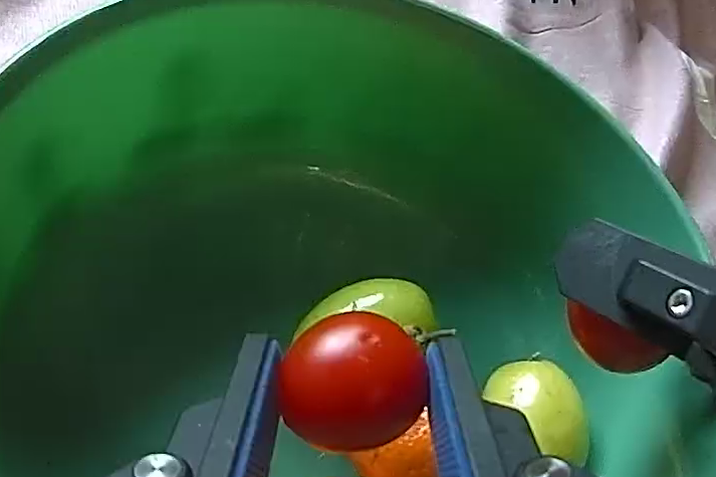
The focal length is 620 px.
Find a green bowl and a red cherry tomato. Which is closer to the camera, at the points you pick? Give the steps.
Green bowl: pixel (199, 158), depth ≈ 20.5 cm
Red cherry tomato: pixel (349, 385), depth ≈ 10.8 cm
Comparison: 10.8 < 20.5
Closer to the camera: red cherry tomato
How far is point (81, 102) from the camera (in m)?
0.158
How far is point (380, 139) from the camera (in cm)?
21.9
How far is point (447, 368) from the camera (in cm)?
10.7
